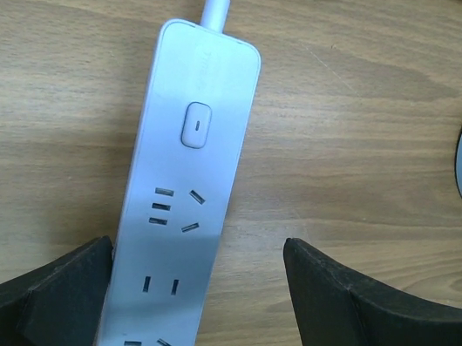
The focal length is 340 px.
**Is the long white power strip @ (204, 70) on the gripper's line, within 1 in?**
No.

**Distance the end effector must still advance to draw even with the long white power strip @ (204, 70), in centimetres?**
About 4.7 cm.

